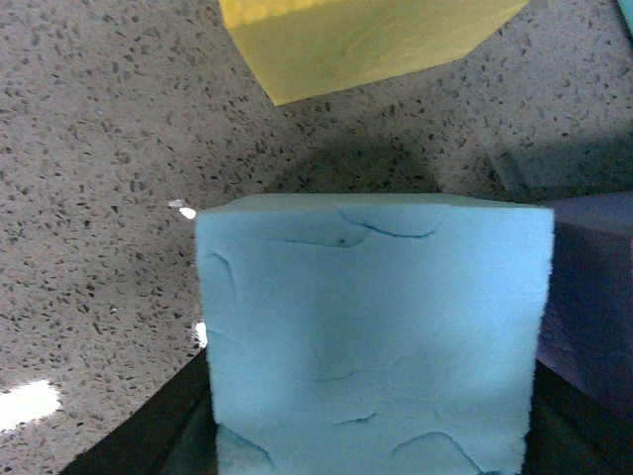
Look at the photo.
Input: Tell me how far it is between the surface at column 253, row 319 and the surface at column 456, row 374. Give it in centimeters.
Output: 3.6 cm
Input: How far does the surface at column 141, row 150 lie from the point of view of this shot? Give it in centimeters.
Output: 12.1 cm
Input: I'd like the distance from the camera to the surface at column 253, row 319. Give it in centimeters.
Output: 6.6 cm
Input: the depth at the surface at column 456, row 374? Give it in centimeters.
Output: 6.8 cm
